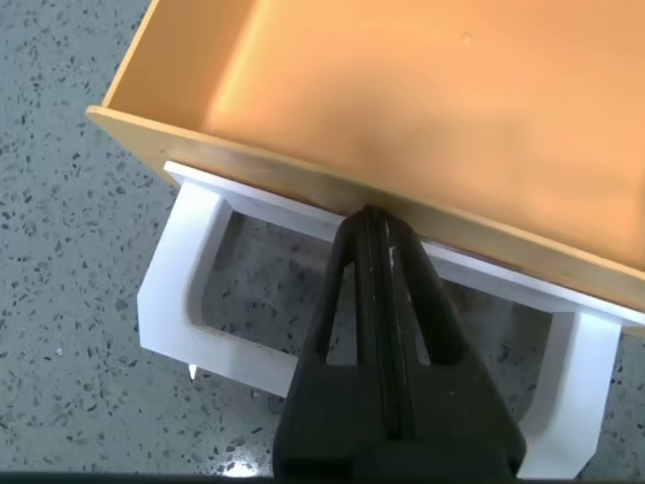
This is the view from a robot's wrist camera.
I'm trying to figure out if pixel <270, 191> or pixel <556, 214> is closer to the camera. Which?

Looks like pixel <270, 191>.

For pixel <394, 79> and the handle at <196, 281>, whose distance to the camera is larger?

Looks like pixel <394, 79>.

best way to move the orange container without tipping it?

Grip the middle of the white handle's bar and pull slowly and straight so it doesn't twist.

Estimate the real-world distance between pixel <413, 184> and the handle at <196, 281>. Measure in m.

Just about 0.084 metres.

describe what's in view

A black gripper is over a big white handle on the front of an open orange drawer-like box, above a speckled grey surface.

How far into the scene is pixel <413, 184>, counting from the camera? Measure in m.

Depth: 0.161 metres.

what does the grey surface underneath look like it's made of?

Speckled stone or terrazzo

